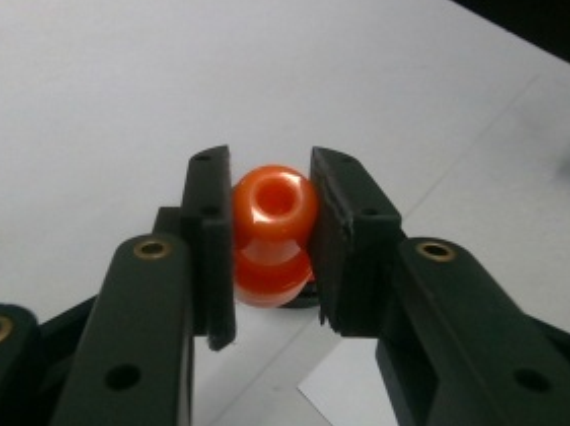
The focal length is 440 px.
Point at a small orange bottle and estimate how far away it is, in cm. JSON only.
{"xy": [272, 191], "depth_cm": 10.5}
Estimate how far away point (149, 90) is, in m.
0.259
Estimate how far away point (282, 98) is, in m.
0.283
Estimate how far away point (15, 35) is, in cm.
26.3
